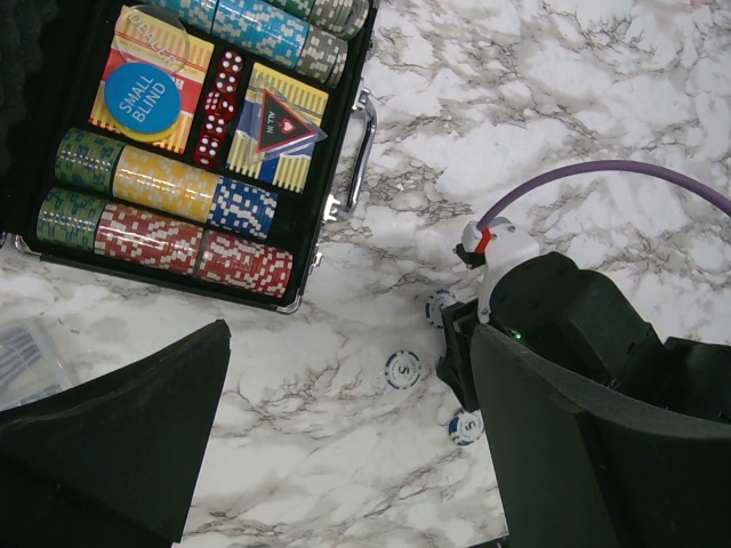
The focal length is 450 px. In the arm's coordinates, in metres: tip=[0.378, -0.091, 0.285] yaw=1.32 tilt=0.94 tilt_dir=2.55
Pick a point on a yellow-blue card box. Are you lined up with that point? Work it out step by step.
Yellow-blue card box: pixel (270, 168)
Spot straight below the gripper: (242, 302)
Error right in the image ≈ 0.022 m
Error up in the image ≈ 0.110 m
Image right, in the arm's axes = (cos(yaw), sin(yaw)) = (cos(1.32), sin(1.32)) = (0.248, 0.969)
Image up, in the arm's axes = (-sin(yaw), cos(yaw)) = (-0.969, 0.248)
Move = error right × image right + error up × image up = 0.022 × (0.248, 0.969) + 0.110 × (-0.969, 0.248) = (-0.101, 0.049) m
New position = tip + move = (0.378, -0.091) + (-0.101, 0.049) = (0.277, -0.042) m
Length of the move = √((-0.101)² + 0.049²) = 0.112 m
Lined up (within 0.02 m)? 0.112 ≥ 0.02, so no
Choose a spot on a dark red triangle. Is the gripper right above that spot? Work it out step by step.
Dark red triangle: pixel (282, 120)
Spot straight below the gripper: (242, 302)
Error right in the image ≈ 0.030 m
Error up in the image ≈ 0.147 m
Image right, in the arm's axes = (cos(yaw), sin(yaw)) = (cos(1.32), sin(1.32)) = (0.248, 0.969)
Image up, in the arm's axes = (-sin(yaw), cos(yaw)) = (-0.969, 0.248)
Move = error right × image right + error up × image up = 0.030 × (0.248, 0.969) + 0.147 × (-0.969, 0.248) = (-0.135, 0.066) m
New position = tip + move = (0.378, -0.091) + (-0.135, 0.066) = (0.243, -0.025) m
Length of the move = √((-0.135)² + 0.066²) = 0.150 m
Lined up (within 0.02 m)? 0.150 ≥ 0.02, so no
